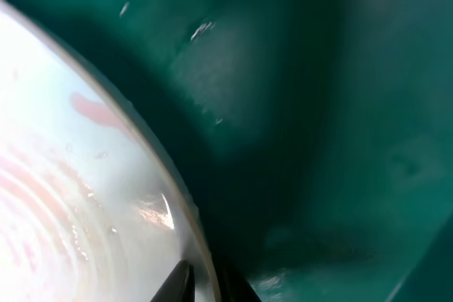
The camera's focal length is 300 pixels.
Does the direction the gripper faces take it within 3 cm of the white plate near [21, 204]?
A) No
B) Yes
Answer: A)
From the tips of the fingers, how far forward along the approach axis is the white plate near [21, 204]?
A) 2.3 cm
B) 1.3 cm
Answer: B)
